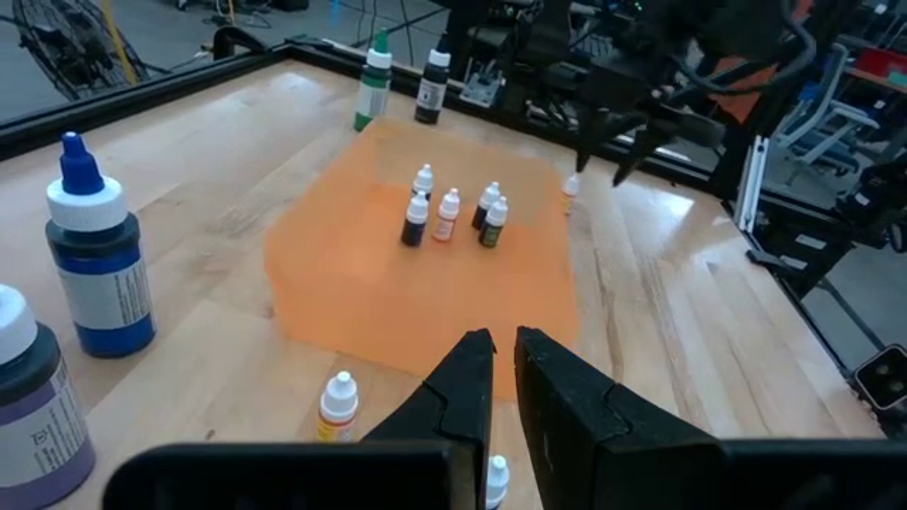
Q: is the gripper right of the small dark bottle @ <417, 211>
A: yep
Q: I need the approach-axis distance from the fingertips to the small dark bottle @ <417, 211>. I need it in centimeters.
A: 27.7 cm or so.
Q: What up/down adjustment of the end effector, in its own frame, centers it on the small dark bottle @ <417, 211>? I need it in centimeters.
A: Shift 3.8 cm down.
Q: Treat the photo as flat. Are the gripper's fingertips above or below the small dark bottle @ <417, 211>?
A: In the photo, the gripper's fingertips are below the small dark bottle @ <417, 211>.
